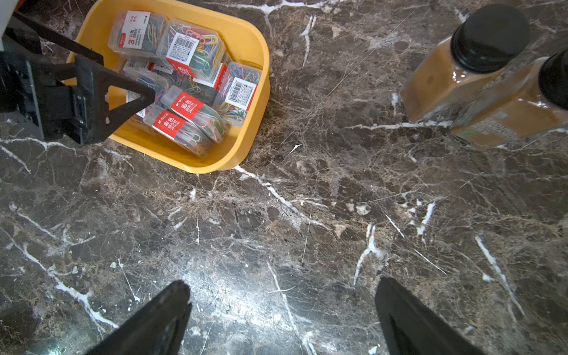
Prompt: quick check: the tub seen at (245, 128) or the surface at (200, 85) closer to cam? Answer in JSON.
Response: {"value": "tub seen at (245, 128)"}

Prompt: Estimate depth: the surface at (458, 254). In millimetres, please. A rough figure will do. Answer in JSON.
Response: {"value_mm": 224}

Prompt: how much behind the surface at (77, 135) is the surface at (172, 235)
In millimetres, please. A rough figure will do. Answer in JSON.
Response: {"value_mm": 89}

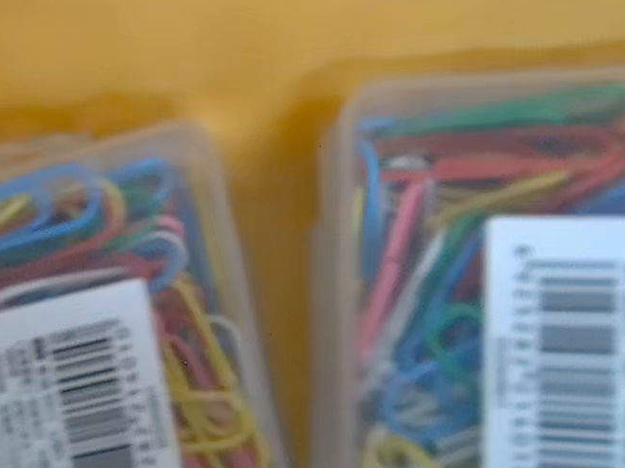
Prompt: Estimate depth: the surface at (459, 309). In millimetres, please. A rough figure will do. Answer in JSON.
Response: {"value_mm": 85}

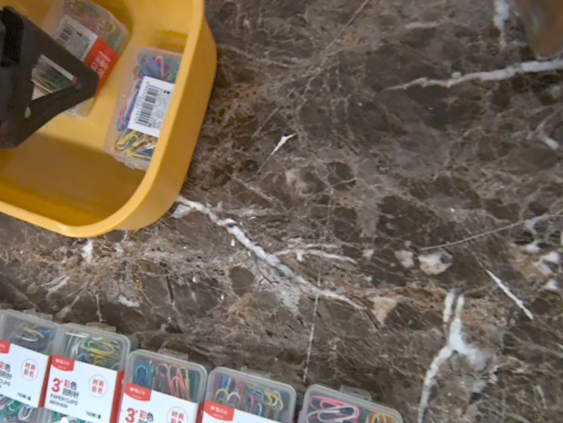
Prompt: Estimate depth: the surface at (90, 206). In millimetres, please. A rough figure will do. Answer in JSON.
Response: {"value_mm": 296}

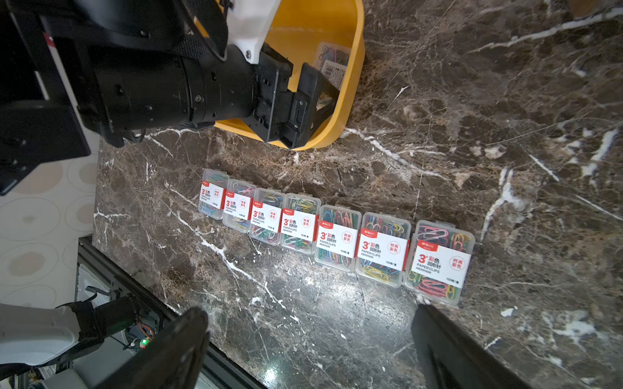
Prompt: Estimate depth: the tabletop seen at (505, 134). In millimetres, please. A rough figure will do. Answer in JSON.
Response: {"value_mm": 211}

